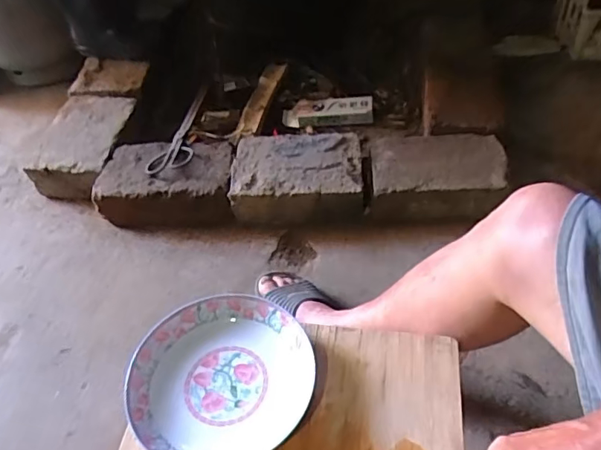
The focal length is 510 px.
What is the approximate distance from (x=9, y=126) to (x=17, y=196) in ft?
1.128

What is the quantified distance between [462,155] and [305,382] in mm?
732

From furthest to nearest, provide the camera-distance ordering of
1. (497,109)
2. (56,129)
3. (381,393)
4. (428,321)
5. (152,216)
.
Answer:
(497,109), (56,129), (152,216), (428,321), (381,393)

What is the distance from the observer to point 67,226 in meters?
1.137

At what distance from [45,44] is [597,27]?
1521 mm

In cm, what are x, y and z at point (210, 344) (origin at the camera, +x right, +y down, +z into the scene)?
(-9.3, 12.4, 53.4)

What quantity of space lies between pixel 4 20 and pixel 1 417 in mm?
1124

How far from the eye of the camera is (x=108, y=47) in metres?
1.447

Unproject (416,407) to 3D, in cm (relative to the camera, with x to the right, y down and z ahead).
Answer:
(11.1, 17.4, 48.3)

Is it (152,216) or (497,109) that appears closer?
(152,216)

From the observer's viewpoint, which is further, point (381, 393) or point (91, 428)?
point (91, 428)

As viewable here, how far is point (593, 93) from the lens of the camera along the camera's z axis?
140.0 centimetres

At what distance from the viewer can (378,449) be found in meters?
0.458

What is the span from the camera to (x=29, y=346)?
91.2cm

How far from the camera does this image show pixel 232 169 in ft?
3.563

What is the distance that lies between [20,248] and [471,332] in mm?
950

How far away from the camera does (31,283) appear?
1029mm

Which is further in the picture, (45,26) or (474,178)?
(45,26)

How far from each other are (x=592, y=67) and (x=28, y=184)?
4.991 feet

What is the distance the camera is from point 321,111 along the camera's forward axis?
132.5 cm

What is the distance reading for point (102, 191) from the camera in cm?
107.4

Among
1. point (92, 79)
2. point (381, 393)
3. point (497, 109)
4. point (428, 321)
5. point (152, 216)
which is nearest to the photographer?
point (381, 393)

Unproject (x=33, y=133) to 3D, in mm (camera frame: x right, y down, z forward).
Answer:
(-724, -250, 1412)
